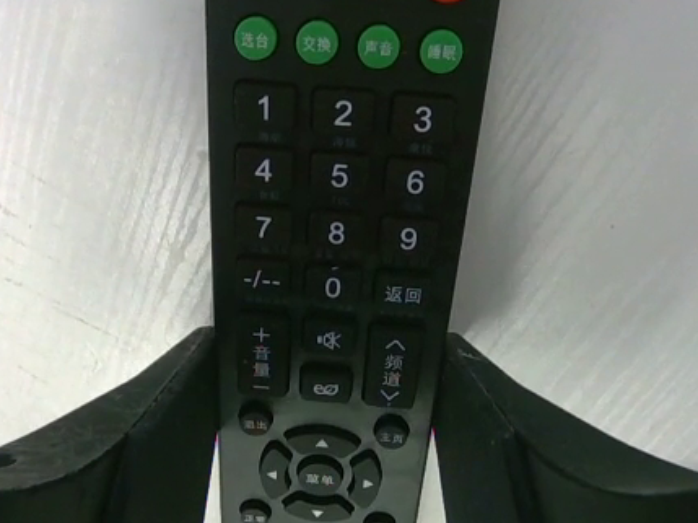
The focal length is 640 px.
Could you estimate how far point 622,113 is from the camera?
0.404 ft

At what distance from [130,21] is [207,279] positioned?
0.184ft

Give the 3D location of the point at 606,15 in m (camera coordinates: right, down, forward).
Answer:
(0.046, -0.044, 0.115)

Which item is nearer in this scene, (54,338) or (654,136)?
(654,136)

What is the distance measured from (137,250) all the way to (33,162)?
0.092 ft

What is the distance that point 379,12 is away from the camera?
0.338 feet

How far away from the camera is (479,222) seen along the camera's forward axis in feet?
0.445

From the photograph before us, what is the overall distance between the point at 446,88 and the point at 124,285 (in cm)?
8.6

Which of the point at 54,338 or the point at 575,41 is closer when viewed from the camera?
the point at 575,41

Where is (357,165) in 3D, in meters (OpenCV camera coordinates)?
(0.001, -0.017, 0.114)

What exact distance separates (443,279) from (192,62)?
6.3 cm

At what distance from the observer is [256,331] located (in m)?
0.128

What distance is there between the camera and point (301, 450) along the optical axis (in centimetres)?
13.9

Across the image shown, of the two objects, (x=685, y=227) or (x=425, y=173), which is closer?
(x=425, y=173)

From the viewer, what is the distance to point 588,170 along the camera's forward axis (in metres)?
0.129

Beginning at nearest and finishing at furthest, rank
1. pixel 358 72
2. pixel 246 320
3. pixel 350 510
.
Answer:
pixel 358 72
pixel 246 320
pixel 350 510

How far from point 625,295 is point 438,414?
0.071 metres

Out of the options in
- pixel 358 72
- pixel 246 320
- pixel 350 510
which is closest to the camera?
pixel 358 72

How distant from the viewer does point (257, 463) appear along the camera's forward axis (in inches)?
3.88

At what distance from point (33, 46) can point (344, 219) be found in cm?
6.8

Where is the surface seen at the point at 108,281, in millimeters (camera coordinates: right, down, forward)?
(-55, 5, 146)

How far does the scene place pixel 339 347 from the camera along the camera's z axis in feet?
0.424

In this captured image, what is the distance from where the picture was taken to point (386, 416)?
0.338ft
